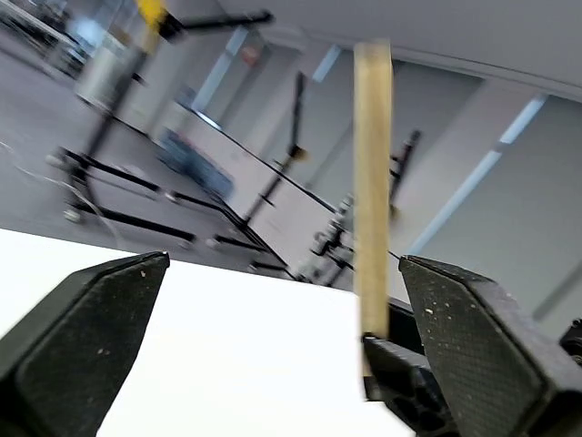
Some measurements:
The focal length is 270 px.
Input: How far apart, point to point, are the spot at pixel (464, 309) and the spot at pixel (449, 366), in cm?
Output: approx 1.7 centimeters
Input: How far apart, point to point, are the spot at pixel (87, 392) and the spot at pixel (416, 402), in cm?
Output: approx 12.1 centimeters
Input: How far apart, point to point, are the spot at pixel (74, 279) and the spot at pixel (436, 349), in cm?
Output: approx 9.4 centimeters
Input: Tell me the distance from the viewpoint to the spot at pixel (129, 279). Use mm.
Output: Estimated at 76 millimeters.
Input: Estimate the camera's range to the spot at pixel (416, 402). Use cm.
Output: About 12.0 centimeters.
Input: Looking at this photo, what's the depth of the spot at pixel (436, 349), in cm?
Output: Somewhere near 7.7 centimeters.
